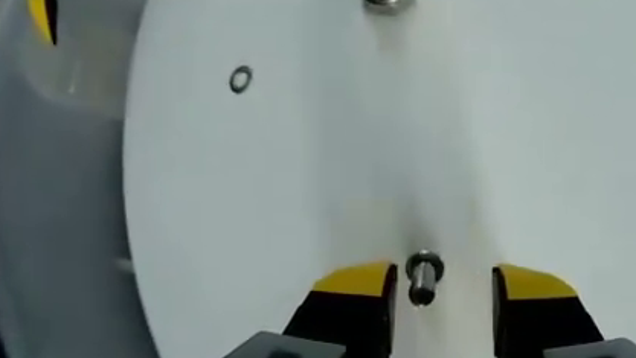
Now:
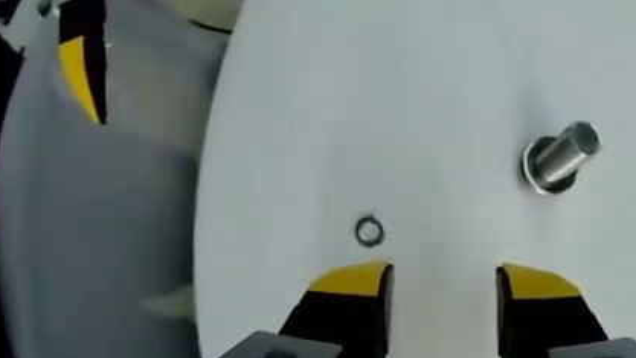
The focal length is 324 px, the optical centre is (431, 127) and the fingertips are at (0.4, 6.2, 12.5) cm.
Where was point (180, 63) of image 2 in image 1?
[124, 26]
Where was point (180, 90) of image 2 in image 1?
[120, 53]
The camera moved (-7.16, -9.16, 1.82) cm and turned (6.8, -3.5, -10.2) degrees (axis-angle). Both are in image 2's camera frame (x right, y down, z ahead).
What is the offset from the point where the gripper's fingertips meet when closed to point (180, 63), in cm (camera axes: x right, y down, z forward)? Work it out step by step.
Same point in image 1: (124, 26)
Lens distortion: too large to triangulate
Depth ≈ 20.8 cm
Right of the camera ≈ -21.0 cm
Down from the camera ≈ -5.4 cm
From the fingertips = (right, down, depth) − fingertips = (-21.0, -5.4, 20.8) − (0.4, 6.2, 12.5) = (-21.4, -11.6, 8.3) cm
If I closed now, would that point be between the fingertips? no
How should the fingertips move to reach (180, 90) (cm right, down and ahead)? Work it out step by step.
Same point in image 1: (120, 53)
Lens distortion: too large to triangulate
Depth ≈ 21.0 cm
Right of the camera ≈ -20.9 cm
Down from the camera ≈ -3.1 cm
From the fingertips = (right, down, depth) − fingertips = (-20.9, -3.1, 21.0) − (0.4, 6.2, 12.5) = (-21.3, -9.3, 8.5) cm
If I closed now, would that point be between the fingertips? no
